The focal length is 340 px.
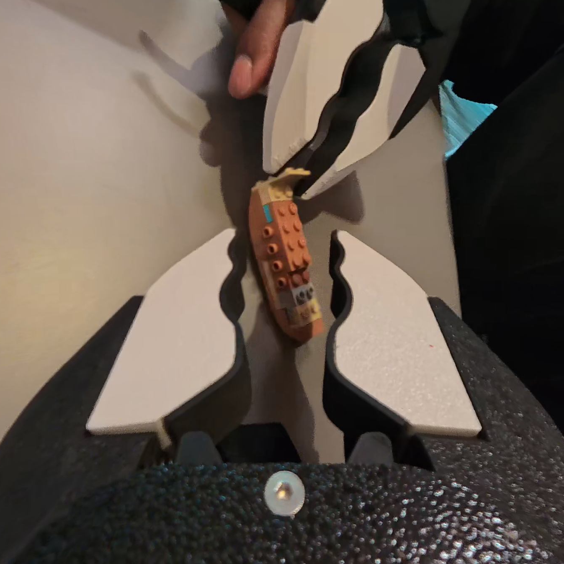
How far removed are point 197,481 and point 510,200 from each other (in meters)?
0.29

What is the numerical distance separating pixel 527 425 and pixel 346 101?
15.0 centimetres

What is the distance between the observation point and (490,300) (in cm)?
25.2

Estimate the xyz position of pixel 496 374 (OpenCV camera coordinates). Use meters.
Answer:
(0.045, 0.019, 0.072)

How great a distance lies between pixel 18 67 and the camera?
0.13 m

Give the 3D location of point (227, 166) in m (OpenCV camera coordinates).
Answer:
(-0.029, -0.062, 0.176)

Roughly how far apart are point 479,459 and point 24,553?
0.223ft

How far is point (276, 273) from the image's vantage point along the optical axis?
6.09 inches

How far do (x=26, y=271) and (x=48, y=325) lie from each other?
20 mm

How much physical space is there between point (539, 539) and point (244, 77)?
0.16 metres

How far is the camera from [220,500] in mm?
50

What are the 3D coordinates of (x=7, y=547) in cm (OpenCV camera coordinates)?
(-3.8, 3.6, 5.0)

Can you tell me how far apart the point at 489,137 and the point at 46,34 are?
1.045 feet

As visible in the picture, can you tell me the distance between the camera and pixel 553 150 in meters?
0.23

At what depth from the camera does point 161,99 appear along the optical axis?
16.4 centimetres

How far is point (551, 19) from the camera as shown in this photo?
267 millimetres

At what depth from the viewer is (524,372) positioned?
0.23 meters

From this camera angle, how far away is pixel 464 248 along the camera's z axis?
281mm
